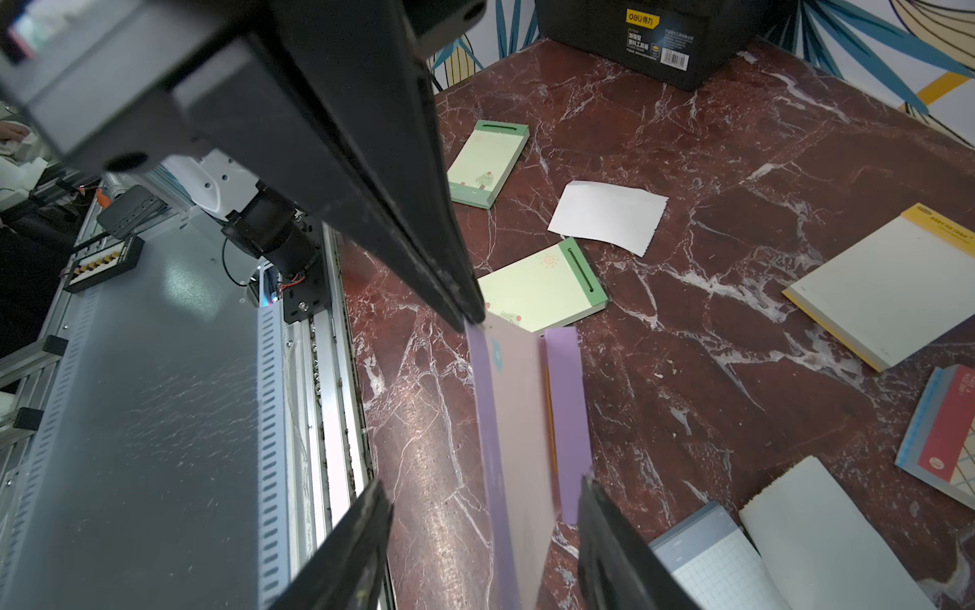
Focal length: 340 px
Question: Would moving the gripper 60 cm in its pointing direction leave it still before the small torn white scrap at (614, 214)? True or false?
Answer: False

Question: left or right to line up w/ the small torn white scrap at (614, 214)?
Answer: Easy: right.

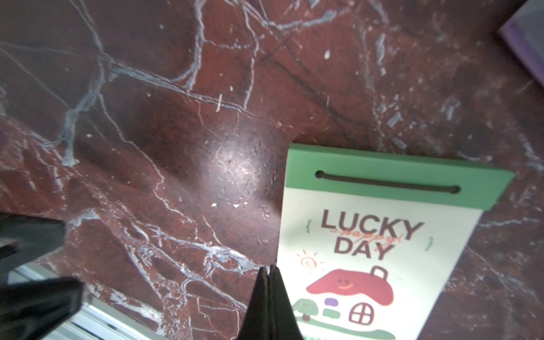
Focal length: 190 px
Question: Would moving the gripper 2 cm in its pointing direction leave it still before the green binding strip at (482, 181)? True or false?
Answer: False

Question: left or right to line up w/ the green binding strip?
Answer: Easy: right.

